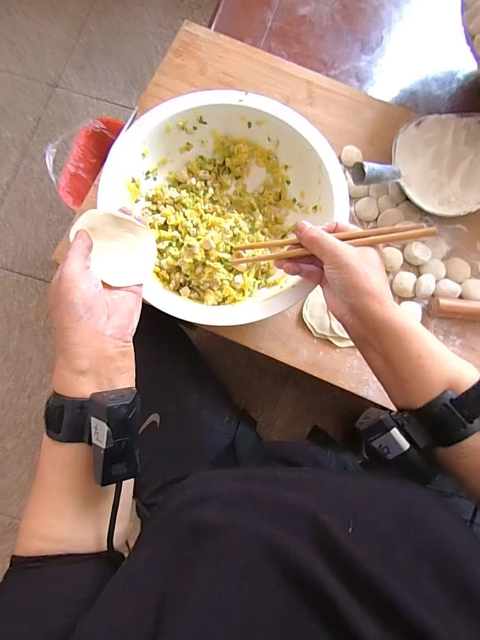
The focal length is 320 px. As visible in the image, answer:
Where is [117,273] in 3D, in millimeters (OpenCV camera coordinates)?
(-128, -48, 331)

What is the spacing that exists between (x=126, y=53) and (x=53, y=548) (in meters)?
1.376

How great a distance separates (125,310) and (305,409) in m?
0.712

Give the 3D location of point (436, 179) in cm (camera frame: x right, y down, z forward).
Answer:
(28.6, -20.4, 46.1)

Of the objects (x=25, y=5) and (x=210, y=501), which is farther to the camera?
(x=25, y=5)

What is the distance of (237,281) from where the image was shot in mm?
384

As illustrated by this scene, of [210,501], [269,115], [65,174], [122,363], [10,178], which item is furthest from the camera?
[10,178]

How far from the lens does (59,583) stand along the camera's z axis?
0.234 meters

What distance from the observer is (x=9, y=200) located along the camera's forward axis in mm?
958

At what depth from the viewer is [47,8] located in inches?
42.44

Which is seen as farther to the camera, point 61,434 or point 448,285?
point 448,285

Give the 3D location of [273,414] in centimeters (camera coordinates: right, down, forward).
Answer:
(9.5, 26.5, 89.3)

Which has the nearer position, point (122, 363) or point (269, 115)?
point (122, 363)

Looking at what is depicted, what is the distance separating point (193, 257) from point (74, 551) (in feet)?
0.913

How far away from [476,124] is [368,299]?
1.393 ft

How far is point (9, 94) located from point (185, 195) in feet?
3.447

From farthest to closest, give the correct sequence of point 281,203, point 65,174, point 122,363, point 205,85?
1. point 65,174
2. point 205,85
3. point 281,203
4. point 122,363

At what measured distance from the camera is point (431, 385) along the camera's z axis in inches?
10.24

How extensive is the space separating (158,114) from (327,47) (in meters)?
0.373

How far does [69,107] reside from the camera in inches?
39.98

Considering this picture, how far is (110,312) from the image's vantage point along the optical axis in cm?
26.9

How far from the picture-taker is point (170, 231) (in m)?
0.398

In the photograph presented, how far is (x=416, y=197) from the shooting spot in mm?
443
